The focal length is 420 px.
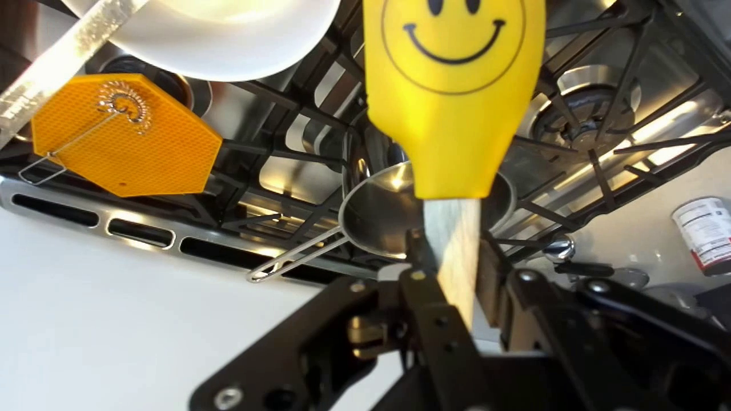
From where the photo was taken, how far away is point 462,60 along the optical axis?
13.2cm

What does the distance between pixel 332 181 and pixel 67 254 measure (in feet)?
1.126

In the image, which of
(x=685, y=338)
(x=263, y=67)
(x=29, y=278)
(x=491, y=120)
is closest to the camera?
(x=685, y=338)

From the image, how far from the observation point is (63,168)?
0.459 metres

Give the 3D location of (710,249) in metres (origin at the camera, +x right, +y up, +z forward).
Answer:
(0.531, -0.066, 0.650)

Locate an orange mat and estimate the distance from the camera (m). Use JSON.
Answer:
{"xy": [148, 160], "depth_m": 0.451}

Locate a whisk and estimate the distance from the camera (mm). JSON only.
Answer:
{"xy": [120, 111], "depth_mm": 358}

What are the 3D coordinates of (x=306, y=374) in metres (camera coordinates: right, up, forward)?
(-0.013, -0.036, 0.090)

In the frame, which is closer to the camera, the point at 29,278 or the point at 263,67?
the point at 263,67

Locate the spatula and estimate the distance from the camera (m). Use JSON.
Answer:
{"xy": [457, 131], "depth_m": 0.140}

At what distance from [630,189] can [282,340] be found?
25.74 inches

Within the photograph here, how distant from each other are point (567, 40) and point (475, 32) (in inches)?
13.22

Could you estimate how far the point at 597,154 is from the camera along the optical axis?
55.3 centimetres

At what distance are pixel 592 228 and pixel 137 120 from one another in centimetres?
68.8

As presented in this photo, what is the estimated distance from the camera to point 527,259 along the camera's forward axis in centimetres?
74.3

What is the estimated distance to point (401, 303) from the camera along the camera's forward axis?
0.120 m

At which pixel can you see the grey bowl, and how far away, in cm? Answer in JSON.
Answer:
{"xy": [381, 217], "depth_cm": 43.9}

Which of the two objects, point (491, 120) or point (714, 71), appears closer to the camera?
point (491, 120)

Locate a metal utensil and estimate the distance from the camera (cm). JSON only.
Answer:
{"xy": [63, 63], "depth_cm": 27.0}

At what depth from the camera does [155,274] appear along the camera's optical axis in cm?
57.2

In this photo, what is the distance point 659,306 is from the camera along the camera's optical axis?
0.109m

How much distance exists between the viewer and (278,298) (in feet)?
2.162
